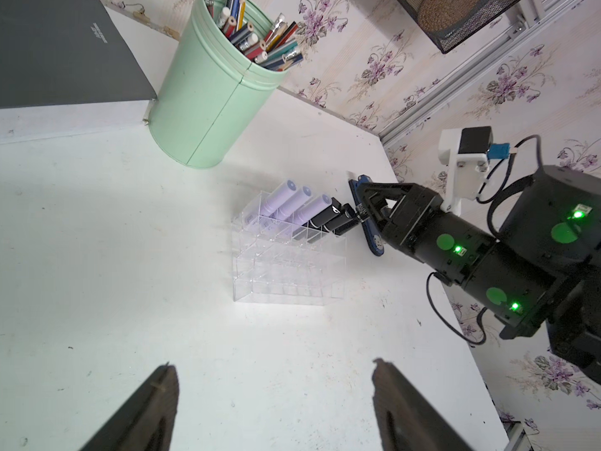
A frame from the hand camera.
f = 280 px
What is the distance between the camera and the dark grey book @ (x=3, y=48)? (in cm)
21.5cm

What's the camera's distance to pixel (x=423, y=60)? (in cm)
71.0cm

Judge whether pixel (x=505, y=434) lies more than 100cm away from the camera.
no

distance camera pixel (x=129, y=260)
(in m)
0.256m

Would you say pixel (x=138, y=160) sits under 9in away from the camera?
no

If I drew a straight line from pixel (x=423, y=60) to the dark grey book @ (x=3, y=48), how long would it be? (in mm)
780mm

